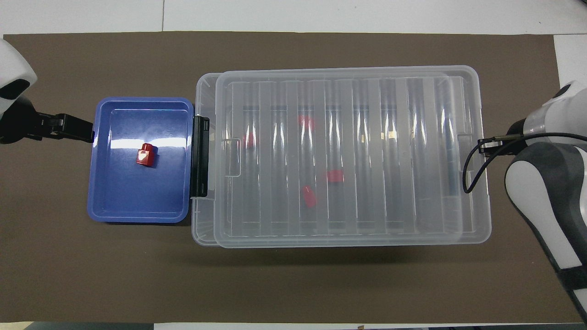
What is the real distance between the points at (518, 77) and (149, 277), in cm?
114.2
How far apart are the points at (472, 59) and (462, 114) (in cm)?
30.2
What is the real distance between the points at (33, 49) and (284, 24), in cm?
72.6
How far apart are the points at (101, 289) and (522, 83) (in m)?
1.27
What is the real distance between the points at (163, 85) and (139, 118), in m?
0.11
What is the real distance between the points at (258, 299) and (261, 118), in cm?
46.7
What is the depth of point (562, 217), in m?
0.35
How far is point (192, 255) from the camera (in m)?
0.83
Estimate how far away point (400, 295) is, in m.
0.82
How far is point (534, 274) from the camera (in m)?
0.82
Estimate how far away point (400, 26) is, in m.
0.91
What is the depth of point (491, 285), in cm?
81.8
